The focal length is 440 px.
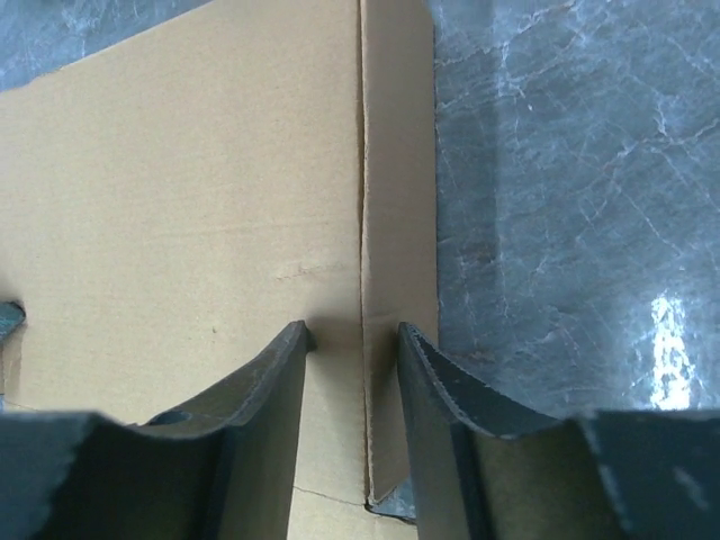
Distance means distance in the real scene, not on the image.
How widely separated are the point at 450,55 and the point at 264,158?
0.09 metres

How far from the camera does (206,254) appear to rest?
17.0 centimetres

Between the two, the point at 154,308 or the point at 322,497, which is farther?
the point at 154,308

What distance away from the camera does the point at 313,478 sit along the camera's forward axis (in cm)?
14.6

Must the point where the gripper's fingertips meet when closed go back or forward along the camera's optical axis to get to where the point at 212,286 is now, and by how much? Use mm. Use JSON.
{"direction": "forward", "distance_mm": 20}

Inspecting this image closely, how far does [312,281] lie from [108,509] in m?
0.11

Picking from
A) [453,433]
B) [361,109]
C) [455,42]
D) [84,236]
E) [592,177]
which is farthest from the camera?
[84,236]

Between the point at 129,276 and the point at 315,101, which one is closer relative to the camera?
the point at 315,101

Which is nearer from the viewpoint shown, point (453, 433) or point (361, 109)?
point (453, 433)

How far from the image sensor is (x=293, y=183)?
0.484 feet

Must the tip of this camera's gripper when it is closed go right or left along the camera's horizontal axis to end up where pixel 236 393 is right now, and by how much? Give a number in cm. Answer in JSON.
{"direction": "left", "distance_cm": 2.2}

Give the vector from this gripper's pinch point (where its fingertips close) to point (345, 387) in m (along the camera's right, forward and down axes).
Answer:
(-0.002, -0.010, 0.016)

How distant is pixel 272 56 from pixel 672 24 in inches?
5.33

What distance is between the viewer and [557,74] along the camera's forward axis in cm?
16.4

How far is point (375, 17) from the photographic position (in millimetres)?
138

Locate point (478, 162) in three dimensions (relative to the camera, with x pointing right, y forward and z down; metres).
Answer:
(0.049, 0.179, -0.044)

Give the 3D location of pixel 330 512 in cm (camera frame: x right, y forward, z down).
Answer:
(-0.9, 14.4, 8.0)

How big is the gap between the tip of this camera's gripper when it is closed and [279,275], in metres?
0.03

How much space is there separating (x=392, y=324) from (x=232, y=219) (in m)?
0.07

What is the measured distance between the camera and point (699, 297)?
0.14 metres

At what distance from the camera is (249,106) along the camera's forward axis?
157 mm

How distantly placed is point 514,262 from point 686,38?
0.09m

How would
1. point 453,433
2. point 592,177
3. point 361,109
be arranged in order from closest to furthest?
point 453,433
point 361,109
point 592,177

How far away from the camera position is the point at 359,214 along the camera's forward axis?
0.14 m

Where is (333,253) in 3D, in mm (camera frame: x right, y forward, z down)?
(-8, 140, -6)

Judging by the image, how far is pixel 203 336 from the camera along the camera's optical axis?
172 millimetres

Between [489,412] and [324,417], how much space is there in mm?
80
